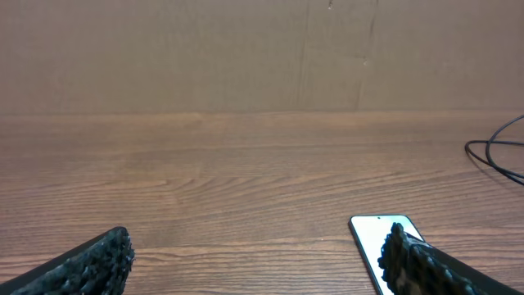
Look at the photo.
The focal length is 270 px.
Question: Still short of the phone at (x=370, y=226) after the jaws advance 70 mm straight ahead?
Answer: yes

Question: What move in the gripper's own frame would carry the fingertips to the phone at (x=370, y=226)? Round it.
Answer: right 13 cm; down 15 cm; forward 17 cm

